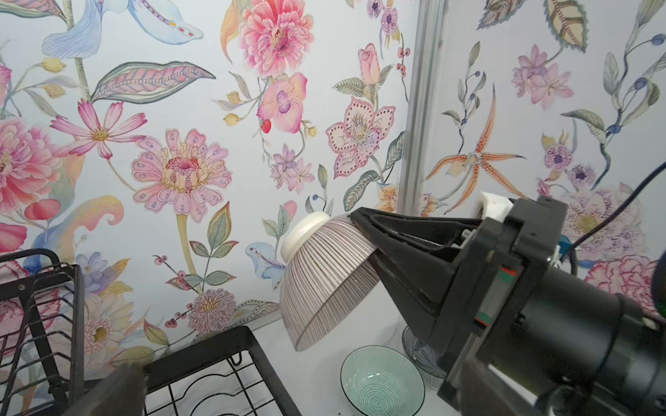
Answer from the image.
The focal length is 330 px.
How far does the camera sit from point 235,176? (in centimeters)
55.1 cm
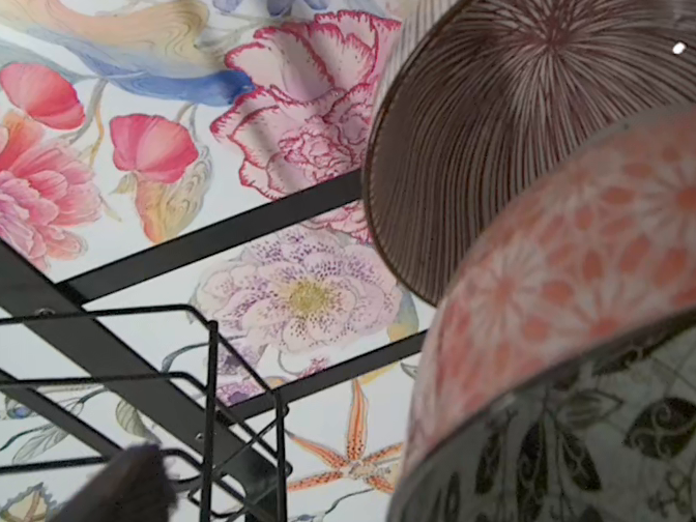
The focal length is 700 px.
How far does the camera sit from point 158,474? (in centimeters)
11.1 cm
